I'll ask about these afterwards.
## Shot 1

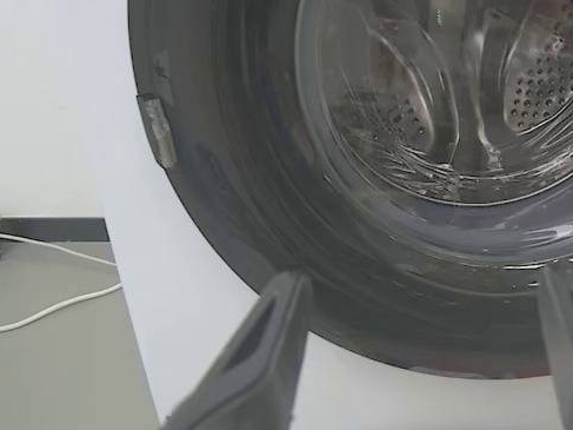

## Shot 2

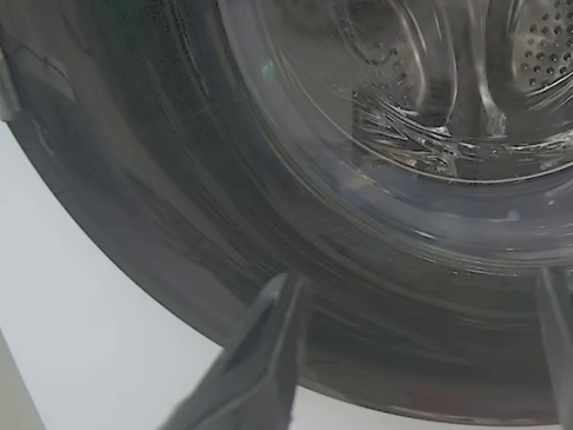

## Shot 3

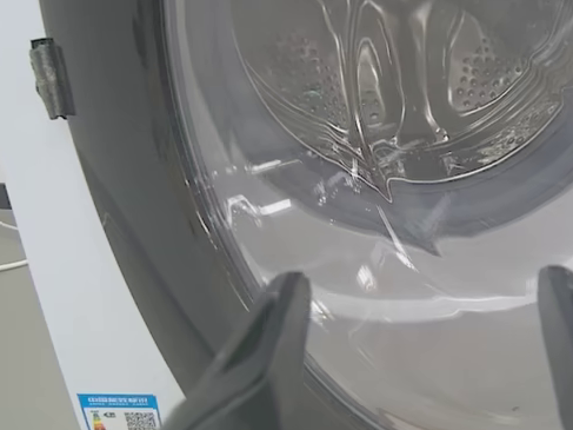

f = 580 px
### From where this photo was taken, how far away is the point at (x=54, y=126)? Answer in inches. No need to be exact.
18

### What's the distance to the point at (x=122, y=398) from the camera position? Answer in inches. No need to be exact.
23

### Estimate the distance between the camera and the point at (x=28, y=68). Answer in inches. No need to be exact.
17

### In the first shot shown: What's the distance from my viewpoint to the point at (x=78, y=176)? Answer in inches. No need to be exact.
46

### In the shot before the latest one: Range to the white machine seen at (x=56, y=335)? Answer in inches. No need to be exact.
16

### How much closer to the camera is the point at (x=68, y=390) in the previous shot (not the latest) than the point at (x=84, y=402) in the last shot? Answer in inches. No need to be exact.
7

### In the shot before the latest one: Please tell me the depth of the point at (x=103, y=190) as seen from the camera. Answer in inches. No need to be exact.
12

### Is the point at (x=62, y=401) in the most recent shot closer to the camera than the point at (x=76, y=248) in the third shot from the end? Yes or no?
Yes

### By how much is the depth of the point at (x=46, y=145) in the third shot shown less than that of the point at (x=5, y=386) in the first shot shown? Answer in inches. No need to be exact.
18

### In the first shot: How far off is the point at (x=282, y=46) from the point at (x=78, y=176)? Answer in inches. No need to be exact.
33

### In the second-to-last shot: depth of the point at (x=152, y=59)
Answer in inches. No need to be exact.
11

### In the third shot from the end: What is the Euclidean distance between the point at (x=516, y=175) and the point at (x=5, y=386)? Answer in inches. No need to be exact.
30

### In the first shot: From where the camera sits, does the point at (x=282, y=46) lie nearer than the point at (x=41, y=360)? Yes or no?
Yes

